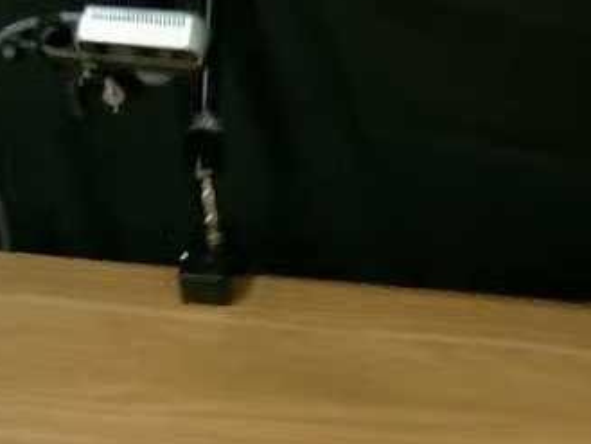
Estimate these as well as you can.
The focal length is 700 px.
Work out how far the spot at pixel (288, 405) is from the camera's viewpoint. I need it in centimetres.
Maybe 54.6 cm.

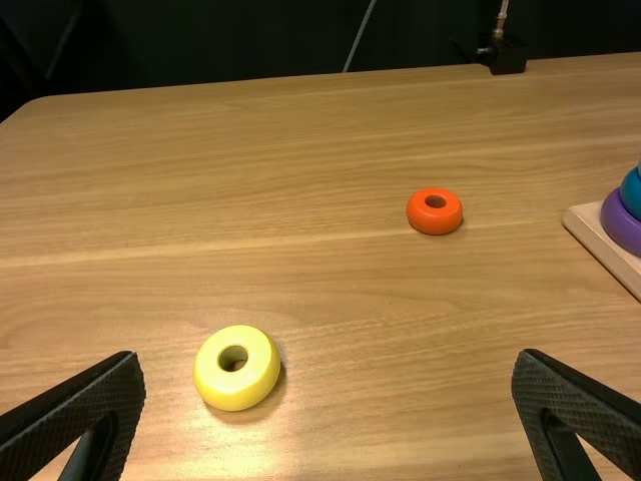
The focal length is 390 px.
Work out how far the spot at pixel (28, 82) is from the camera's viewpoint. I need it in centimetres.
Maybe 57.6 cm.

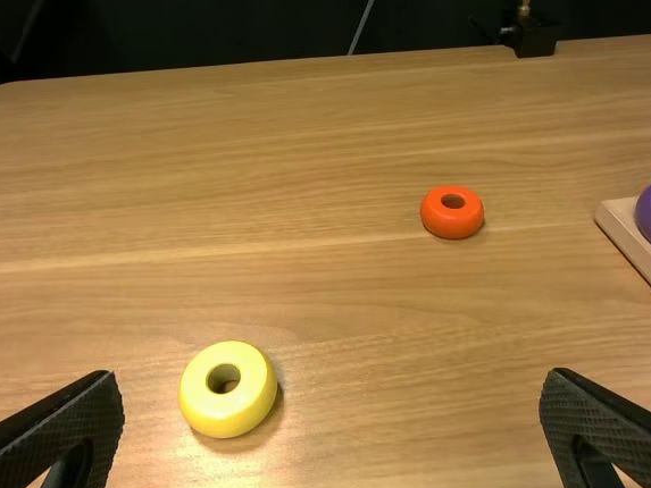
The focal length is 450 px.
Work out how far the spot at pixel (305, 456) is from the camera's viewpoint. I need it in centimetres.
Maybe 20.6 cm.

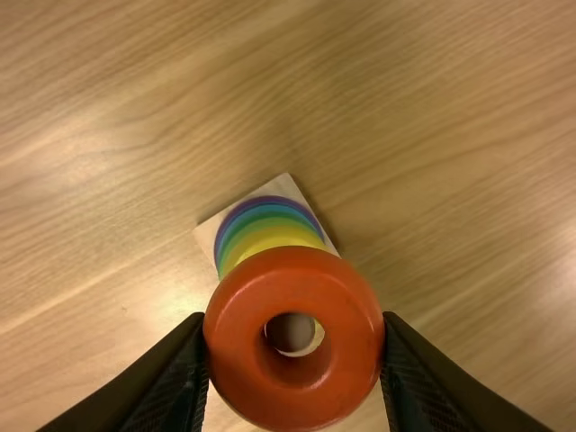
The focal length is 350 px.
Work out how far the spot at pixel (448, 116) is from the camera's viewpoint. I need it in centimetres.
Maybe 29.0 cm.

